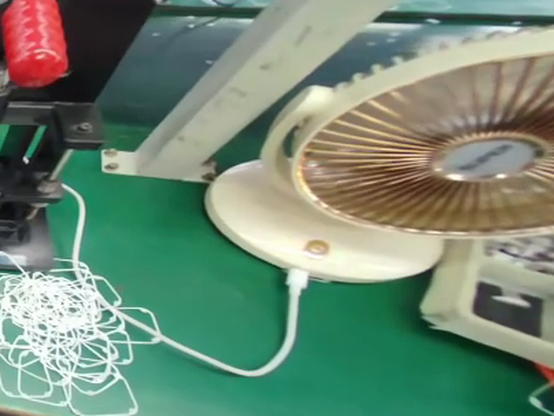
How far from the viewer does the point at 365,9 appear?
0.38 metres

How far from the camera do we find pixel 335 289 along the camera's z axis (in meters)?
0.49

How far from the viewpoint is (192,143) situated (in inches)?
18.61

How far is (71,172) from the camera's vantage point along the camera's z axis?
0.48 metres

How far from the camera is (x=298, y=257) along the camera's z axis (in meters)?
0.49

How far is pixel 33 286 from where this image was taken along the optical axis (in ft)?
1.17

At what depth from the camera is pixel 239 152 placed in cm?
54.7

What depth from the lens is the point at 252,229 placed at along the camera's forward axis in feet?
1.61

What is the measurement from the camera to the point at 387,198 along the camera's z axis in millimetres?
458
